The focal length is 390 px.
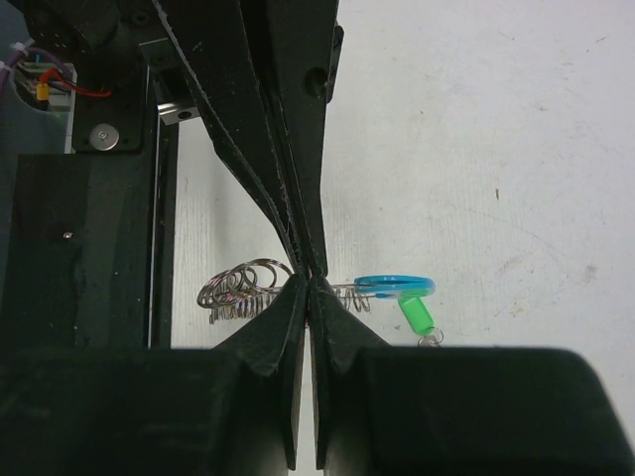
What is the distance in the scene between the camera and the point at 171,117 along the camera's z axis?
0.178 meters

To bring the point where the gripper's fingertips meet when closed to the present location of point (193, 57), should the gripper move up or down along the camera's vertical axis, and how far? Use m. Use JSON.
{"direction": "up", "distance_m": 0.069}

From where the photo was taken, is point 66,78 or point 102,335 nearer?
point 102,335

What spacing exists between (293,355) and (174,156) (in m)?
0.374

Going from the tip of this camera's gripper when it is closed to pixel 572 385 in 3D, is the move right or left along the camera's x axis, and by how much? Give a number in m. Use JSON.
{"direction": "right", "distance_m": 0.024}

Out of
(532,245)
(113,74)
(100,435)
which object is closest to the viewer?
(100,435)

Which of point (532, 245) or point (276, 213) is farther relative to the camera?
point (532, 245)

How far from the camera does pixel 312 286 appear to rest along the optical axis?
0.443 feet

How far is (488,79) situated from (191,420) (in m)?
0.518

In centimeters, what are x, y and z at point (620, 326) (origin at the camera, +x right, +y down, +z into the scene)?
(32.2, 9.5, 40.7)

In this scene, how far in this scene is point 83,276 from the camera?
0.377 meters

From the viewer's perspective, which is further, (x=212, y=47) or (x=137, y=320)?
(x=137, y=320)

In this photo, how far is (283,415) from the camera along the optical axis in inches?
2.68

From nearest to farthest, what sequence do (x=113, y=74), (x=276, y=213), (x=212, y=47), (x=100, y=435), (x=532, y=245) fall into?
(x=100, y=435)
(x=212, y=47)
(x=276, y=213)
(x=113, y=74)
(x=532, y=245)

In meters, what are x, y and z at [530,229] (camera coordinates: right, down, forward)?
(0.234, -0.008, 0.422)

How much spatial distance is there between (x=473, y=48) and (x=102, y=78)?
419 mm

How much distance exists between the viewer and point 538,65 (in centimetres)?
46.7

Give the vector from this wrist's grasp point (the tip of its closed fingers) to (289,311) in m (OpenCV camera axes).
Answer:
(-0.004, 0.001, -0.045)

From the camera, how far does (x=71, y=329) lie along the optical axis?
0.366 metres

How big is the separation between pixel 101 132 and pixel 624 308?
581 millimetres

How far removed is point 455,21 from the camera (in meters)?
0.471

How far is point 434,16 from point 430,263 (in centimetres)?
30.4

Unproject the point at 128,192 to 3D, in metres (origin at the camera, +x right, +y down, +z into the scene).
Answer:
(-0.191, -0.045, 0.398)

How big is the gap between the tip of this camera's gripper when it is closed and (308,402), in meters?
0.260

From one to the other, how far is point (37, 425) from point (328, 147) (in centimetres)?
41.4

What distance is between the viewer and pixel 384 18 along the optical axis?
0.465m

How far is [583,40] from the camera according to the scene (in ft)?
1.574
